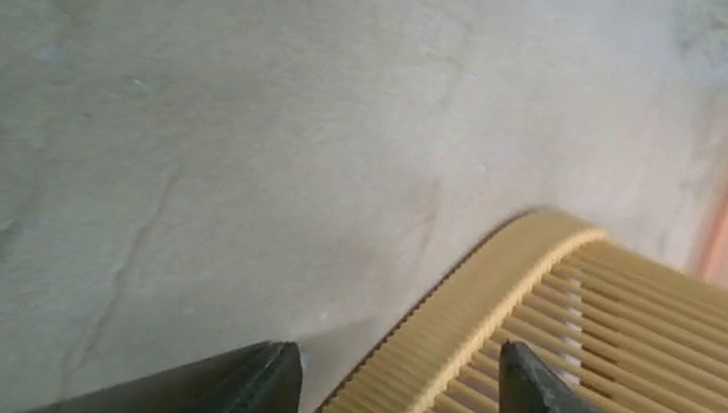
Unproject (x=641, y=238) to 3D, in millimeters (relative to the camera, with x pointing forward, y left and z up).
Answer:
(375, -159, -18)

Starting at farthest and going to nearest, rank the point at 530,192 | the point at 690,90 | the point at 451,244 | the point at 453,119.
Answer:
the point at 690,90 → the point at 530,192 → the point at 451,244 → the point at 453,119

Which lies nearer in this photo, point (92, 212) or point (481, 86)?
point (92, 212)

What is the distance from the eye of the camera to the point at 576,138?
249 mm

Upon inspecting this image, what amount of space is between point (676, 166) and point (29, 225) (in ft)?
1.22

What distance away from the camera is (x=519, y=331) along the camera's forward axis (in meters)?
0.20

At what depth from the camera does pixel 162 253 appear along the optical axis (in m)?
0.12

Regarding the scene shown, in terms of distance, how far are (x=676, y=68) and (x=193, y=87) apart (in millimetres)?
279

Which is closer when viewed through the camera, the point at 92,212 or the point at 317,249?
the point at 92,212

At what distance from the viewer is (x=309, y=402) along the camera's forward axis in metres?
0.17

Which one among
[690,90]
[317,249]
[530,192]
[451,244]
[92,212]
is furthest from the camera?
[690,90]

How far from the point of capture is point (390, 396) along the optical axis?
0.17 metres

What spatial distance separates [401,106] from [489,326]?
0.07 metres

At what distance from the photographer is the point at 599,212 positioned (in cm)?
30.0

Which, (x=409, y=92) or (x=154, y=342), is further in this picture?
(x=409, y=92)

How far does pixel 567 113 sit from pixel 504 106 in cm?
4.9

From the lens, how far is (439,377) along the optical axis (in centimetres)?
17.7

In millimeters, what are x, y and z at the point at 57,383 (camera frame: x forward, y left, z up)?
(111, 48, -28)

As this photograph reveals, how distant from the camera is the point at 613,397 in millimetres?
188

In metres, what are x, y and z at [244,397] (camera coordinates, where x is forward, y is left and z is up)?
(0.110, 0.019, -0.031)

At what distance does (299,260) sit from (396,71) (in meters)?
0.05

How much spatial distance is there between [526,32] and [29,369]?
0.488 feet

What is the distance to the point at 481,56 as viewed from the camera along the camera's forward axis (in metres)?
0.18
